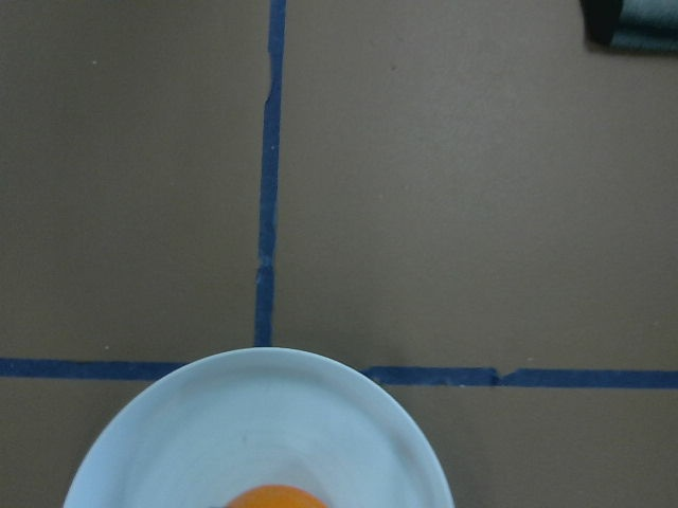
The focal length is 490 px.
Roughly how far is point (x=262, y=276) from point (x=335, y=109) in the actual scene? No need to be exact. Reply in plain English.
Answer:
Measured point to point, point (x=262, y=276) and point (x=335, y=109) are 4 in apart.
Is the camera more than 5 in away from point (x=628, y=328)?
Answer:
yes
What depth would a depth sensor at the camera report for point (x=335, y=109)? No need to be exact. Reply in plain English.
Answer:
Looking through the camera, point (x=335, y=109) is about 12 in away.
